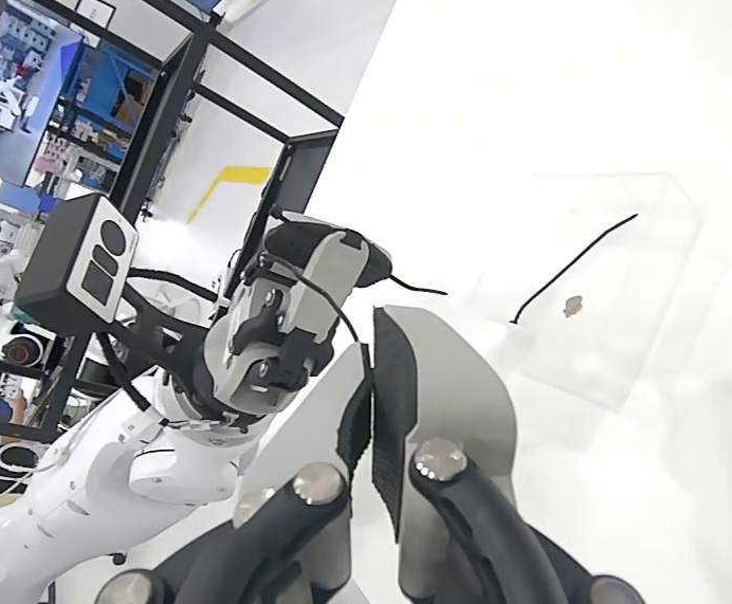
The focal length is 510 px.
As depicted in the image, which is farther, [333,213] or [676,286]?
[333,213]

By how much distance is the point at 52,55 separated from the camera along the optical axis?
353.9cm

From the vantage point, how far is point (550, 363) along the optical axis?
0.304 metres

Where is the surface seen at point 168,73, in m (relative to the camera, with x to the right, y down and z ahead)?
(-0.442, -0.487, 1.134)

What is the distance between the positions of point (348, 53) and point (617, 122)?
7.714 feet

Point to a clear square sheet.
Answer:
[636, 351]

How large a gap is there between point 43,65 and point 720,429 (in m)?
4.425

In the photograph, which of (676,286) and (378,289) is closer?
(676,286)

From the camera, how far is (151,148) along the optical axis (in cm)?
96.8

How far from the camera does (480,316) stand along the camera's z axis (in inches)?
14.21

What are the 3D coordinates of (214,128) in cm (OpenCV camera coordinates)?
(-115.4, -121.6, 380.4)

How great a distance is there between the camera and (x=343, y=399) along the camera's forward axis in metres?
0.108

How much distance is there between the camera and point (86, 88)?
3.496 m

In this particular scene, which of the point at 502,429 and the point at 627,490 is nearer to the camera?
the point at 502,429

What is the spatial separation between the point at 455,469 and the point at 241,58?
106.0 centimetres

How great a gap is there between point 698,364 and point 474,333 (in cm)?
14.8

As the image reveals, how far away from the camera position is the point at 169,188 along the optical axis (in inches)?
161.99

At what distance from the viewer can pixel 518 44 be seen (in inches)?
17.25
